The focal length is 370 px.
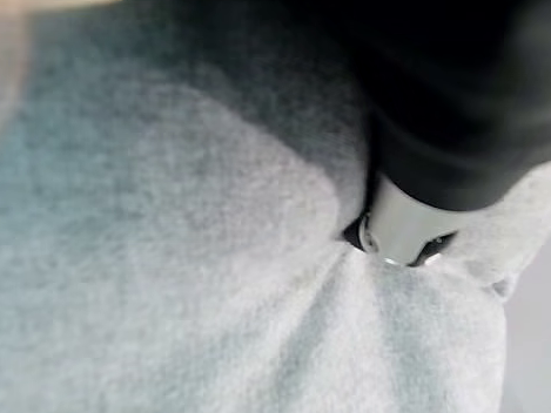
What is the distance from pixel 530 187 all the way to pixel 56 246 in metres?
0.11

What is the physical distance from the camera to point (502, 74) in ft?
0.16

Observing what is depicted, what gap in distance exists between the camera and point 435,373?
0.375ft

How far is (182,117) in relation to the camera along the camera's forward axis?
0.07 metres

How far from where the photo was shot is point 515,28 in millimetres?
44

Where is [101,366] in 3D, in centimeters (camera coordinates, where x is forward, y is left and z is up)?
(7.4, 3.4, -3.2)

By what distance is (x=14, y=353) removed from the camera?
68 mm

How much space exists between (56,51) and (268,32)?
0.130ft

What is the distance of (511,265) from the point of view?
0.12m

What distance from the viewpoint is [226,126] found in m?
0.07

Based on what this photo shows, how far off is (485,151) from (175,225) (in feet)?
0.19

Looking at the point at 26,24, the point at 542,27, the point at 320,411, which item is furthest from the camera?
the point at 320,411

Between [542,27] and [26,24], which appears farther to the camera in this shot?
[26,24]

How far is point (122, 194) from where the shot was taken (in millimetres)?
70

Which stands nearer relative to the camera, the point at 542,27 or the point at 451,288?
the point at 542,27

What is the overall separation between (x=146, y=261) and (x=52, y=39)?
1.75 inches

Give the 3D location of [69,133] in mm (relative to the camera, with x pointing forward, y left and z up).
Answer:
(69, 38, 14)

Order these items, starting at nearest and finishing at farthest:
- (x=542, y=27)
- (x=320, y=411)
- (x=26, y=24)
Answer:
(x=542, y=27) → (x=26, y=24) → (x=320, y=411)

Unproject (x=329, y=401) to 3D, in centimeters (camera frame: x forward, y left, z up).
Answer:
(9.9, -1.5, -5.3)

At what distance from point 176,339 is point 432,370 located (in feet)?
0.27

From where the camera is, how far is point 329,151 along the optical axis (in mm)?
80

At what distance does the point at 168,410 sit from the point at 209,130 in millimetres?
60
